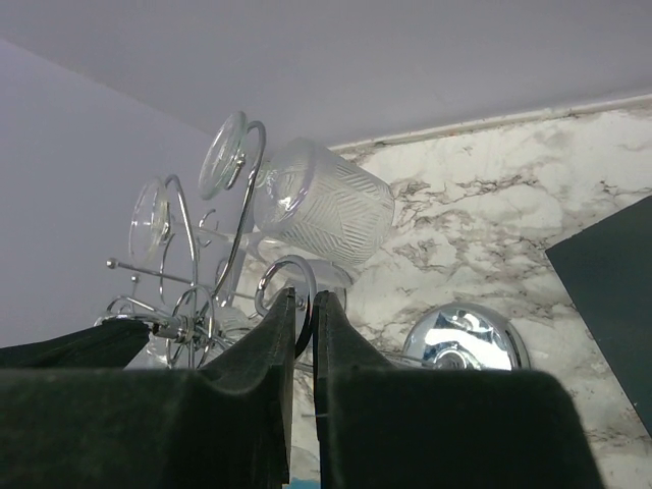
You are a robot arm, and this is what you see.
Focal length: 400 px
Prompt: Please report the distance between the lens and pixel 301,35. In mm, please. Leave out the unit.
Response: 457

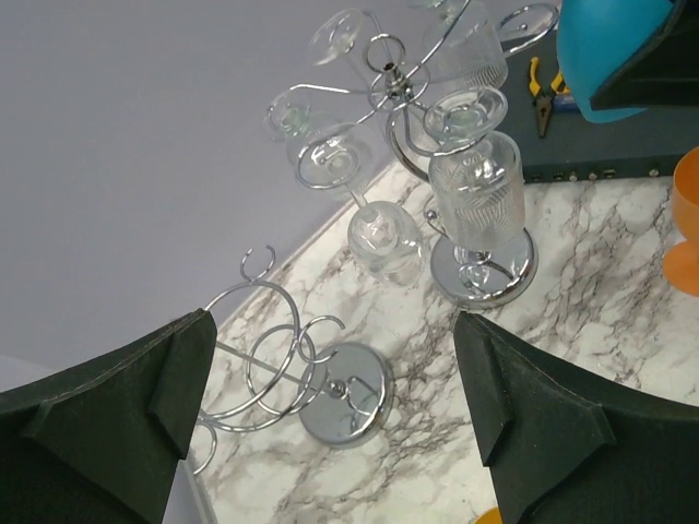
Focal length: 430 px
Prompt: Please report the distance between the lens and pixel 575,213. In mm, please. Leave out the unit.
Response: 582

